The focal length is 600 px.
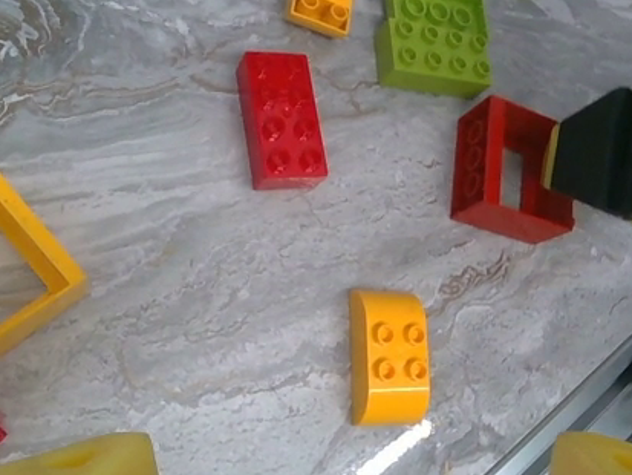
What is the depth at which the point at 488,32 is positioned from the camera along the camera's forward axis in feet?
1.222

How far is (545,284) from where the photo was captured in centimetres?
33.9

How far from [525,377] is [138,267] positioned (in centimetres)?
20.7

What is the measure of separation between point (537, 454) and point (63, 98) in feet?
0.948

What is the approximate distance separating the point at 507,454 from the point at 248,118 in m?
0.212

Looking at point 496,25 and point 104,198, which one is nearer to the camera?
point 104,198

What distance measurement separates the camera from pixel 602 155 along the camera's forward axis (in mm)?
275

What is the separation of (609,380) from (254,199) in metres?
0.229

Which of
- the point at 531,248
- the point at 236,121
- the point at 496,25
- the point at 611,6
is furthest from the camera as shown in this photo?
the point at 611,6

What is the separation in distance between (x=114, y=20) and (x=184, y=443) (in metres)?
0.194

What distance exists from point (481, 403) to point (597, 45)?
26.9cm

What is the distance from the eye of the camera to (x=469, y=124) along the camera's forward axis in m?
0.330

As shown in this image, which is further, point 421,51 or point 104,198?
point 421,51

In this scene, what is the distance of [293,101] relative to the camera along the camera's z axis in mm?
287

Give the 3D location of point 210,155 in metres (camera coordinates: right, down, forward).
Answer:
(-0.049, -0.038, 0.285)

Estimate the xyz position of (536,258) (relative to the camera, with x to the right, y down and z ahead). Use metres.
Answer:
(0.127, 0.012, 0.341)

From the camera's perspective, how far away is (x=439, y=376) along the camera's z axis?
0.299 metres

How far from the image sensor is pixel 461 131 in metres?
0.335

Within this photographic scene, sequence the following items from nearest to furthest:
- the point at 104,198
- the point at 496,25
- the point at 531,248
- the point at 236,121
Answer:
1. the point at 104,198
2. the point at 236,121
3. the point at 531,248
4. the point at 496,25

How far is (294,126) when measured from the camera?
0.285 m

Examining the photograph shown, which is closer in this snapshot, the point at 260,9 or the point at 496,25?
the point at 260,9

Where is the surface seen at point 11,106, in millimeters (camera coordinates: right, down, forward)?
(-129, -55, 259)

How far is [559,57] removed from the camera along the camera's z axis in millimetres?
392
